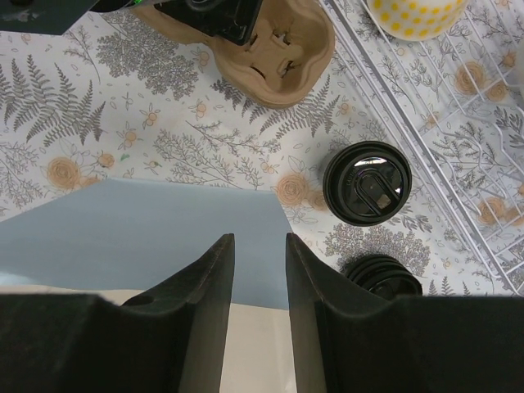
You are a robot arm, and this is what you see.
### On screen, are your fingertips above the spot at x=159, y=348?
Yes.

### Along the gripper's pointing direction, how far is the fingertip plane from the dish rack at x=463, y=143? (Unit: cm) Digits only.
24.8

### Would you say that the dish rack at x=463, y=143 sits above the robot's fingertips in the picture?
Yes.

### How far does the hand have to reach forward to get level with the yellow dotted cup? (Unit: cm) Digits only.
29.0

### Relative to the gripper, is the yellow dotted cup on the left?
No.

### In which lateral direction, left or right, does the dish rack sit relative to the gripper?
right

